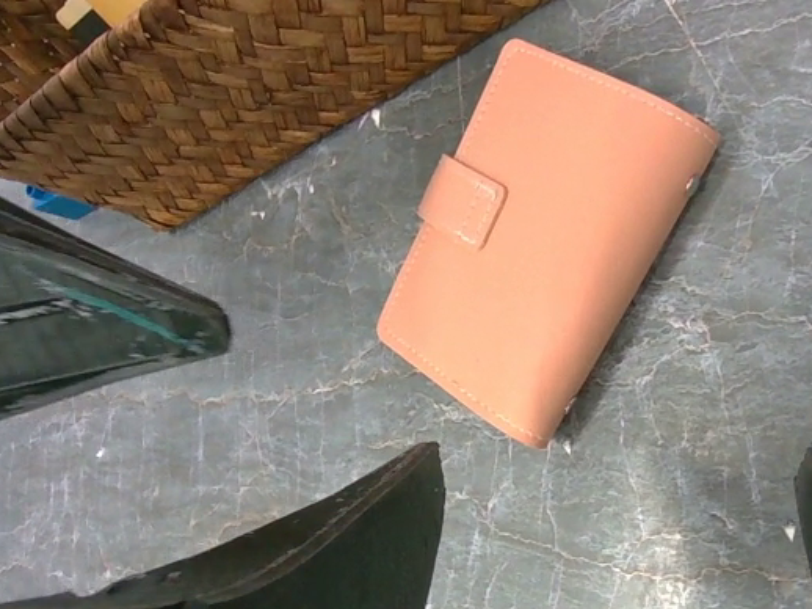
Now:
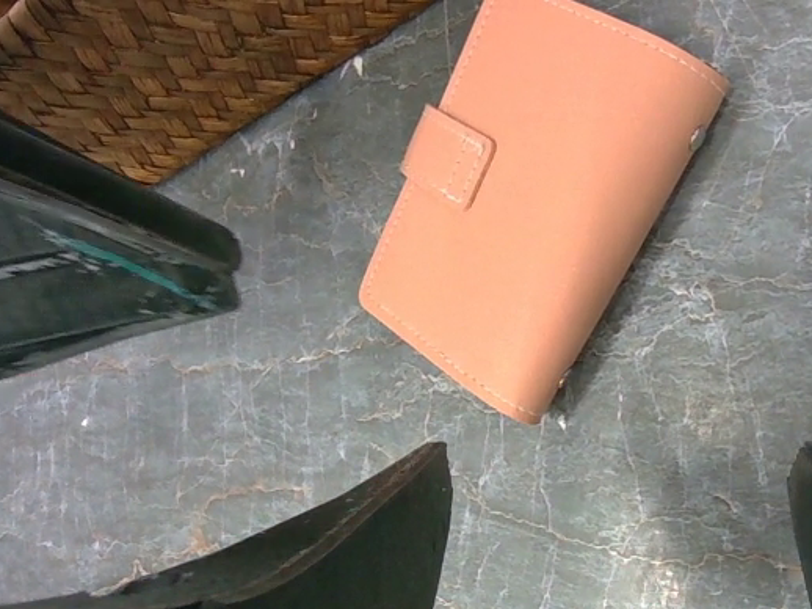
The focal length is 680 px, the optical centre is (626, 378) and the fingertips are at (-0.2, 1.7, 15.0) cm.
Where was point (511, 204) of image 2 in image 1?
[522, 245]
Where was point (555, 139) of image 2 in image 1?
[562, 185]
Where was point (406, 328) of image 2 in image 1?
[421, 360]
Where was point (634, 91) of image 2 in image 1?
[634, 143]
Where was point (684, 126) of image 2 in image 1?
[680, 174]
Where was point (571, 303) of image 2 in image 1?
[578, 334]
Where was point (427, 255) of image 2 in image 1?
[442, 291]
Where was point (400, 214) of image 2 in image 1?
[417, 253]
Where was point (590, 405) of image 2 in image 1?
[593, 431]
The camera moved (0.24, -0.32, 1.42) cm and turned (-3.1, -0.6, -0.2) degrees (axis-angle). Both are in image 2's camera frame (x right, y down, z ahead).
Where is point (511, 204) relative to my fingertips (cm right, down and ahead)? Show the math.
Match in image 1: (522, 245)
Lens distortion: small, but there's too little parallax to triangulate reliably
Depth by eye ≈ 18.4 cm
Right of the camera = (x - centre x) × depth / focal length = (511 - 626) × 18.4 / 680 = -3.1 cm
Down from the camera = (y - centre y) × depth / focal length = (204 - 378) × 18.4 / 680 = -4.7 cm
From the fingertips = (right, down, depth) - fingertips = (-3.1, -4.7, 18.4) - (-0.2, 1.7, 15.0) = (-2.9, -6.4, 3.4) cm
Is that point where the fingertips would close? no
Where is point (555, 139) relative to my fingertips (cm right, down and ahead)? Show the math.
Match in image 1: (562, 185)
Lens distortion: small
Without the rotation = (562, 185) rotated by (3.1, 0.6, 0.2) degrees = (569, 145)
Disparity in x = 569 - 555 = 14 px
Pixels from centre = 569 - 626 = -57 px
Depth = (focal length × move right - pixels from centre × move ahead) / disparity = (680 × 0.24 - (-57) × 1.42) / 14 = (163.2 - (-80.94)) / 14 = 244.14 / 14 = 17.4 cm
Right of the camera = (x - centre x) × depth / focal length = (555 - 626) × 17.4 / 680 = -1.8 cm
Down from the camera = (y - centre y) × depth / focal length = (139 - 378) × 17.4 / 680 = -6.1 cm
From the fingertips = (right, down, depth) - fingertips = (-1.8, -6.1, 17.4) - (-0.2, 1.7, 15.0) = (-1.6, -7.8, 2.4) cm
Is that point where the fingertips would close? no
